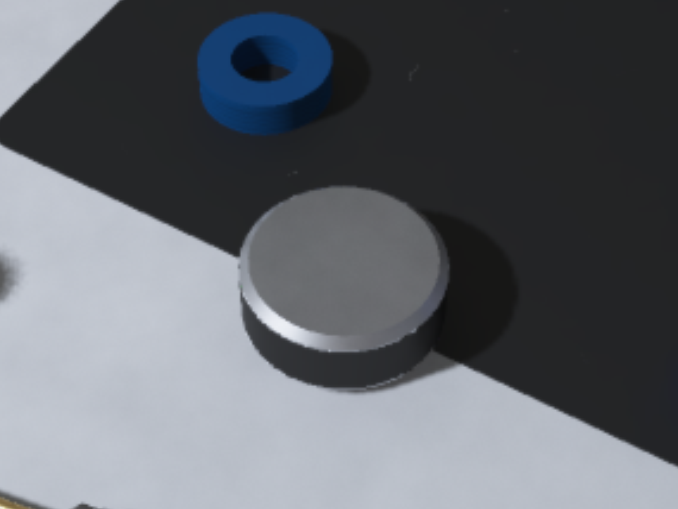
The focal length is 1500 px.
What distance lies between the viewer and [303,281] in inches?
23.39

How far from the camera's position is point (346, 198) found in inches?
24.49

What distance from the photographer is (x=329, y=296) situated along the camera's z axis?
590 mm

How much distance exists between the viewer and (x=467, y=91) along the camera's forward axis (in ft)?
2.335

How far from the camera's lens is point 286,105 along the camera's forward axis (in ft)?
2.235

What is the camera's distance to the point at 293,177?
0.677 metres
